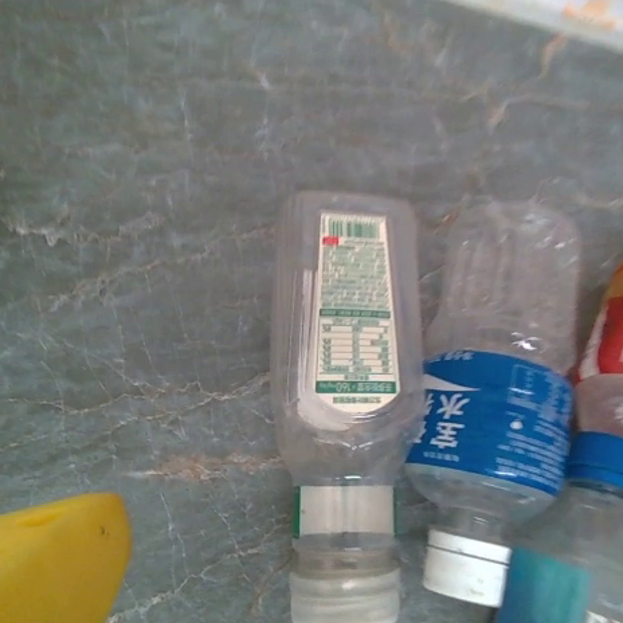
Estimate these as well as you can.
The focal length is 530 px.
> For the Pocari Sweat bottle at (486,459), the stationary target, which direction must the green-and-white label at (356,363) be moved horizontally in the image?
right
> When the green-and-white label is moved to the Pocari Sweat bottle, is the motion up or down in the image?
down
